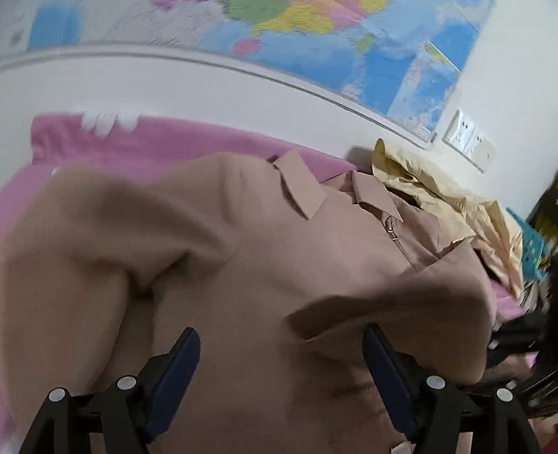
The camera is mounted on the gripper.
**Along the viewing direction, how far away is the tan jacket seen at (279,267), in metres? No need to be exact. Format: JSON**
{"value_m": 0.19}

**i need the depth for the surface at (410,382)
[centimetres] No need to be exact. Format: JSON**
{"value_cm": 7}

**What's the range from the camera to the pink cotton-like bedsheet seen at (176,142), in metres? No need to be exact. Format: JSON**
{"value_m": 0.36}

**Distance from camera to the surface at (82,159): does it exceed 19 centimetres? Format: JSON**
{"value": true}

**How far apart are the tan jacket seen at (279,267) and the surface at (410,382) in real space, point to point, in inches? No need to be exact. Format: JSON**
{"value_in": 5}

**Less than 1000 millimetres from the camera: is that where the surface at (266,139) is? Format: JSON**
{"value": true}

